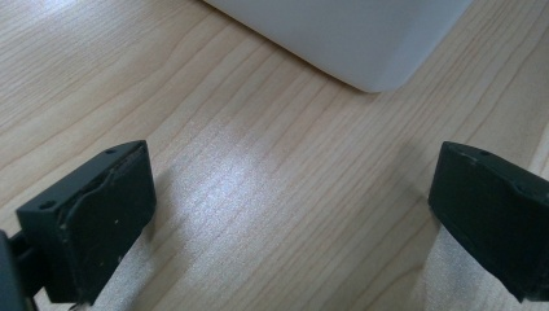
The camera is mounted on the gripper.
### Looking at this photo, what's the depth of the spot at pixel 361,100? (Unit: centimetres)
Its depth is about 12 cm.

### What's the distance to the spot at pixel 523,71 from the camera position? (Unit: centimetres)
Close to 13 cm.

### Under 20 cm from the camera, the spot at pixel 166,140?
yep

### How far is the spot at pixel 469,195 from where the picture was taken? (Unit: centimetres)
I'd estimate 7 cm.

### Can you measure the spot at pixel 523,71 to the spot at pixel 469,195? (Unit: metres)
Somewhere around 0.09 m.

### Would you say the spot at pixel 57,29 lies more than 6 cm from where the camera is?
yep

